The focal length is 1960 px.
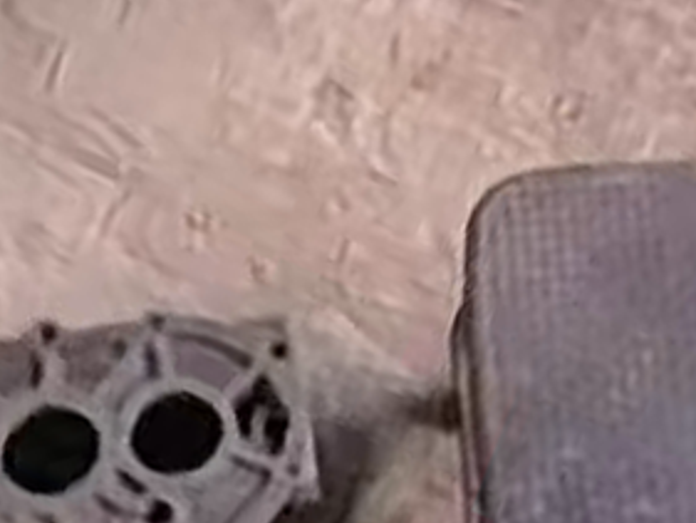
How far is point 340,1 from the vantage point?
169.6cm

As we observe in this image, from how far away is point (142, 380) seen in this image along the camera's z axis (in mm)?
1235

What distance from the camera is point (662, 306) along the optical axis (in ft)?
3.875

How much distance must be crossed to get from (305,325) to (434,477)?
16.6 centimetres

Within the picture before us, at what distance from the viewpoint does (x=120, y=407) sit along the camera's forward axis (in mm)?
1230

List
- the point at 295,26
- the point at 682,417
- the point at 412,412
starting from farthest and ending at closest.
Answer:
1. the point at 295,26
2. the point at 412,412
3. the point at 682,417

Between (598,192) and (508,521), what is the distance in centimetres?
23.2

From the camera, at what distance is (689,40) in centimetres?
167.9

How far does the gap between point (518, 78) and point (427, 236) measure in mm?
173

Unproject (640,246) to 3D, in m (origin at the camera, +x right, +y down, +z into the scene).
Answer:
(0.179, -0.009, 1.198)

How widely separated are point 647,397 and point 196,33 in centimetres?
67.9

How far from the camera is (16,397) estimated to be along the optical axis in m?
1.233

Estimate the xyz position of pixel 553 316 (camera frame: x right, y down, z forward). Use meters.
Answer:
(0.123, 0.033, 1.173)

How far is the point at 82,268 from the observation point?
1584mm

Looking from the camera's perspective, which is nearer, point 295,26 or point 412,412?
point 412,412

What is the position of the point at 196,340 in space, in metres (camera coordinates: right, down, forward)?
(-0.097, 0.051, 1.259)

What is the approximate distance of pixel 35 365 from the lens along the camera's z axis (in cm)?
124.4

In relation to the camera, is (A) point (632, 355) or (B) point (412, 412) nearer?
(A) point (632, 355)

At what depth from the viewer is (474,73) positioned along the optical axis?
1.655m

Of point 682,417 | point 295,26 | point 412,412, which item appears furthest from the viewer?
point 295,26

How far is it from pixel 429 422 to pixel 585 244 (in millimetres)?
333

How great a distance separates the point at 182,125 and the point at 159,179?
0.189 ft
